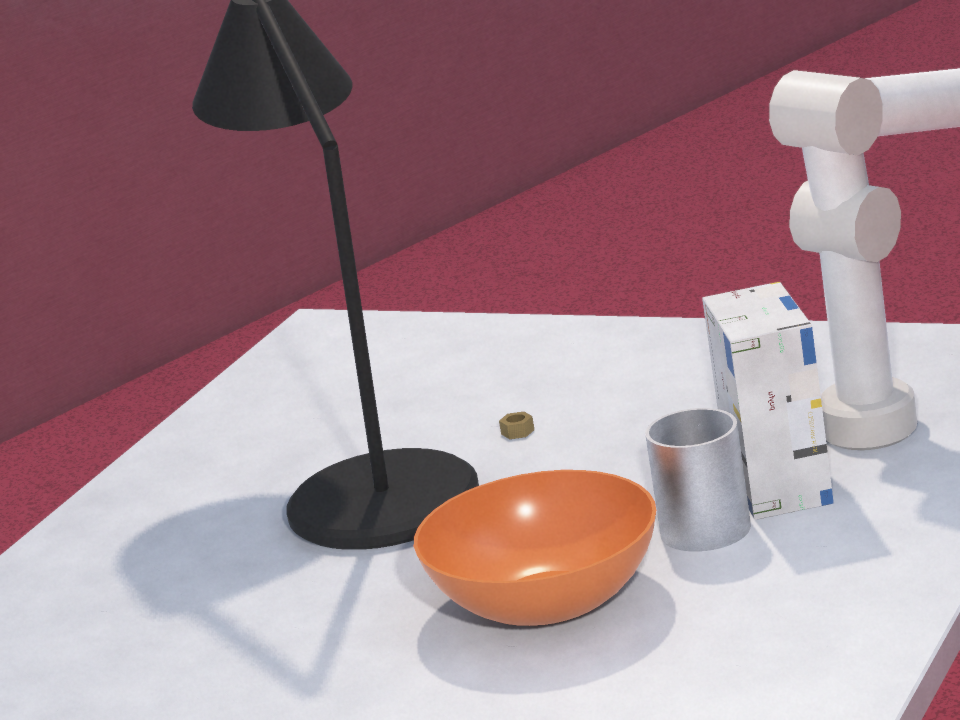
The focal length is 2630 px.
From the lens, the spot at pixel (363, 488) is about 2.2m away.
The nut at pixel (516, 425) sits 2.3m from the camera.
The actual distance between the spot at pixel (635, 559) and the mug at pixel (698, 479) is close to 0.1m.
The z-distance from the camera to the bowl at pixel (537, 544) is 2.0m.
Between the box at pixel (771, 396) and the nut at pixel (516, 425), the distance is 0.3m.
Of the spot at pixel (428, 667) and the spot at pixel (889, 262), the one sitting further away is the spot at pixel (889, 262).
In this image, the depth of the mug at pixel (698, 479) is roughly 2.0m.
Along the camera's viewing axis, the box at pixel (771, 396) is 2.0m out.
